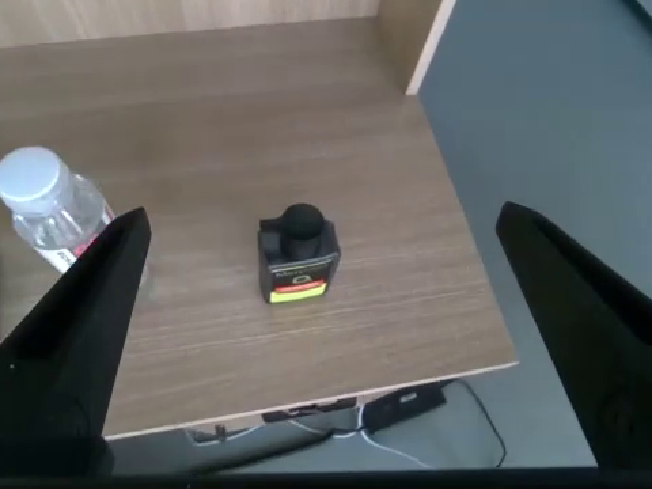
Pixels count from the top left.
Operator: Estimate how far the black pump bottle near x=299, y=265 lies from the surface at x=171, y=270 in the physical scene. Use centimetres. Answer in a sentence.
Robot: The estimated distance from the black pump bottle near x=299, y=265 to the surface at x=171, y=270 is 14 cm.
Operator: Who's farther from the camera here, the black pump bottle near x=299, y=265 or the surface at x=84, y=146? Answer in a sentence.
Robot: Given the black pump bottle near x=299, y=265 and the surface at x=84, y=146, the farther one from the lens is the surface at x=84, y=146.
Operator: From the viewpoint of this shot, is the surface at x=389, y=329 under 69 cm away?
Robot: yes
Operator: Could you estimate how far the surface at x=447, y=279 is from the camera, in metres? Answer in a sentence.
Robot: Relative to the camera, the surface at x=447, y=279 sits at a depth of 0.46 m.
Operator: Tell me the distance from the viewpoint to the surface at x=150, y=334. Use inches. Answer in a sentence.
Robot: The z-distance from the camera to the surface at x=150, y=334 is 15 in.
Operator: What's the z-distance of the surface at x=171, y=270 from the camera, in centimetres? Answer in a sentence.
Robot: Measured from the camera, the surface at x=171, y=270 is 41 cm away.
